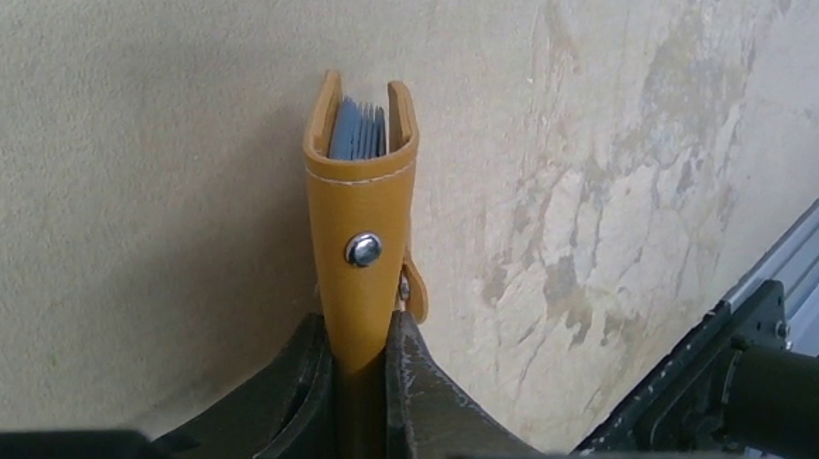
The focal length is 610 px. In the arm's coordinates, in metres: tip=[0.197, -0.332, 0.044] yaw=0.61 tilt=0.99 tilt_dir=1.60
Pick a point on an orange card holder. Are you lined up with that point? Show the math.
Orange card holder: pixel (360, 171)
Spot straight below the gripper: (286, 305)
Error right in the image ≈ -0.029 m, ignoring height (the point only appears right of the landing spot because of the viewpoint)
Error up in the image ≈ 0.036 m
Image right, in the arm's axes = (cos(yaw), sin(yaw)) = (cos(0.61), sin(0.61)) = (0.820, 0.573)
Image up, in the arm's axes = (-sin(yaw), cos(yaw)) = (-0.573, 0.820)
Move = error right · image right + error up · image up = -0.029 · (0.820, 0.573) + 0.036 · (-0.573, 0.820) = (-0.044, 0.013) m
Goal = tip + move = (0.197, -0.332) + (-0.044, 0.013) = (0.153, -0.319) m
Distance to move = √((-0.044)² + 0.013²) = 0.046 m
Lined up (within 0.02 m)? 0.046 ≥ 0.02, so no
